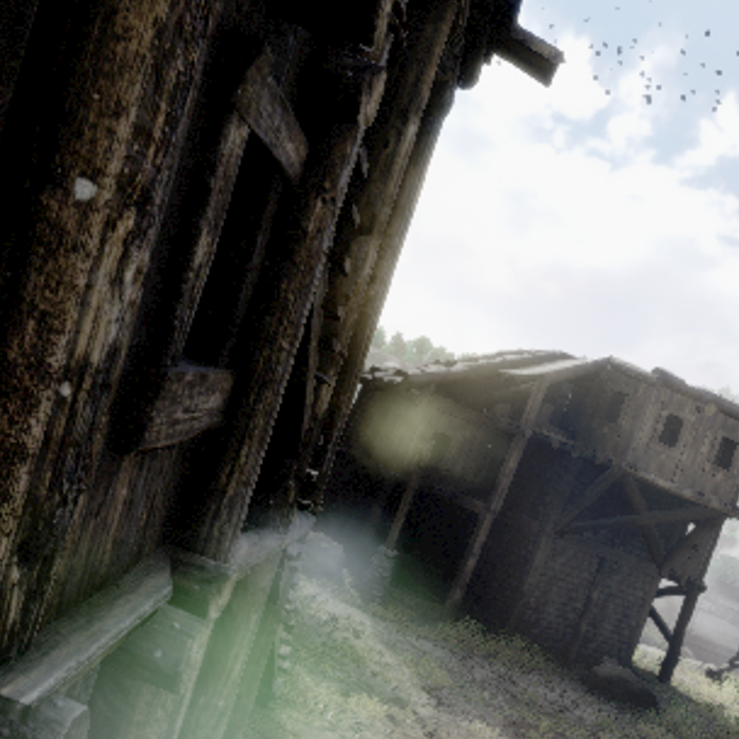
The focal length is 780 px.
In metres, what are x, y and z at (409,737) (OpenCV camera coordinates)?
(0.73, 6.68, 13.21)

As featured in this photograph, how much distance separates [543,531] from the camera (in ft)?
80.9

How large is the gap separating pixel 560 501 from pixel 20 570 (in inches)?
942

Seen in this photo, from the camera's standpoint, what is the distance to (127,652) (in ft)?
9.78

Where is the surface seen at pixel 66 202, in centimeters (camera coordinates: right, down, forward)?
(-82, -43, 221)

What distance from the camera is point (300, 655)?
15.2m

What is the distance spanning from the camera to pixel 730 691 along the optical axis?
1104 inches

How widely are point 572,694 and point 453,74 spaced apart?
1783cm

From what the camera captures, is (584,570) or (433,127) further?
(584,570)

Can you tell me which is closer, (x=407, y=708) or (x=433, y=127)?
(x=433, y=127)

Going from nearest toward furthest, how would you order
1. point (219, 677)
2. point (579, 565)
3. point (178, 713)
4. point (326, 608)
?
point (178, 713) → point (219, 677) → point (326, 608) → point (579, 565)

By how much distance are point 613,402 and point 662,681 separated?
10945 millimetres

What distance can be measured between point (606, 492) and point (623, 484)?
73.8 inches

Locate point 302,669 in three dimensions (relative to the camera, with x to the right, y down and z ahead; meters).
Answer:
(-1.31, 5.93, 14.57)

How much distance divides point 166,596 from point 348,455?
82.3ft

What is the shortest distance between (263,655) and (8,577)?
23.5 feet

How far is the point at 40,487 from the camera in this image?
86.6 inches

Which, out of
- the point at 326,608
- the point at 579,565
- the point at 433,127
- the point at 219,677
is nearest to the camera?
the point at 219,677

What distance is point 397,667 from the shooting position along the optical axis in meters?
16.9

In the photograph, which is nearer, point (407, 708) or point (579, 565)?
point (407, 708)

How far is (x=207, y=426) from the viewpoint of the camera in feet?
12.6

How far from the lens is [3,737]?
2.00 metres

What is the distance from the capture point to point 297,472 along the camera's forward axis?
21.9ft
